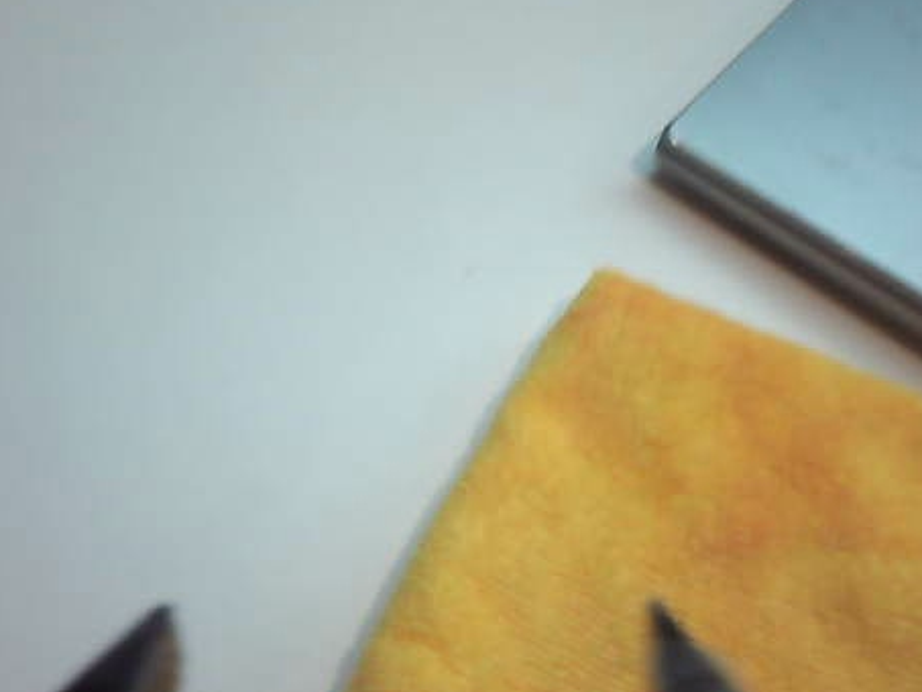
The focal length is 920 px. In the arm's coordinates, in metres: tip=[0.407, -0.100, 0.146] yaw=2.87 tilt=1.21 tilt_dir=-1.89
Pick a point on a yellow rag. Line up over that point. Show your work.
Yellow rag: pixel (896, 566)
Where the gripper would land: below the image
Gap right in the image ~ 0.115 m
Gap up in the image ~ 0.056 m
Image right, in the arm's axes = (cos(yaw), sin(yaw)) = (cos(2.87), sin(2.87)) = (-0.963, 0.268)
Image up, in the arm's axes = (-sin(yaw), cos(yaw)) = (-0.268, -0.963)
Move = gap right * image right + gap up * image up = 0.115 * (-0.963, 0.268) + 0.056 * (-0.268, -0.963) = (-0.126, -0.023) m
Target = tip + move = (0.407, -0.100) + (-0.126, -0.023) = (0.281, -0.123) m
Length of the move = sqrt((-0.126)**2 + (-0.023)**2) = 0.128 m
Lined up before the move (within 0.02 m)? 0.128 >= 0.02, so no
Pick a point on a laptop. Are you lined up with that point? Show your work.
Laptop: pixel (918, 135)
Where the gripper would land: below the image
Gap right in the image ~ 0.159 m
Gap up in the image ~ 0.203 m
Image right, in the arm's axes = (cos(yaw), sin(yaw)) = (cos(2.87), sin(2.87)) = (-0.963, 0.268)
Image up, in the arm's axes = (-sin(yaw), cos(yaw)) = (-0.268, -0.963)
Move = gap right * image right + gap up * image up = 0.159 * (-0.963, 0.268) + 0.203 * (-0.268, -0.963) = (-0.208, -0.153) m
Target = tip + move = (0.407, -0.100) + (-0.208, -0.153) = (0.199, -0.253) m
Length of the move = sqrt((-0.208)**2 + (-0.153)**2) = 0.258 m
Lined up (within 0.02 m)? 0.258 >= 0.02, so no
